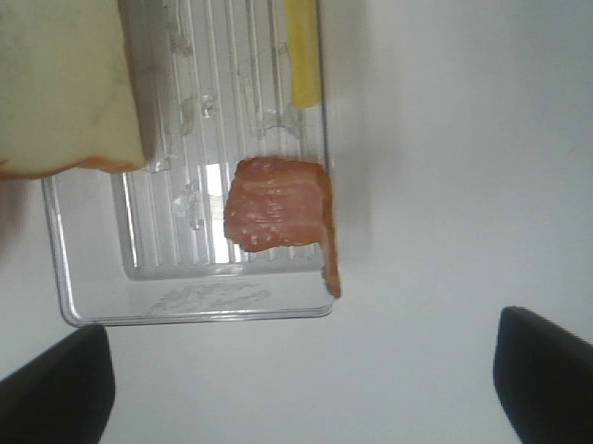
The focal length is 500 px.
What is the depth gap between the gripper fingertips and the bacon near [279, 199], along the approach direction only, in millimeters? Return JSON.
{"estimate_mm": 145}

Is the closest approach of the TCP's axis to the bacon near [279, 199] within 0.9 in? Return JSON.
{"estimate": true}

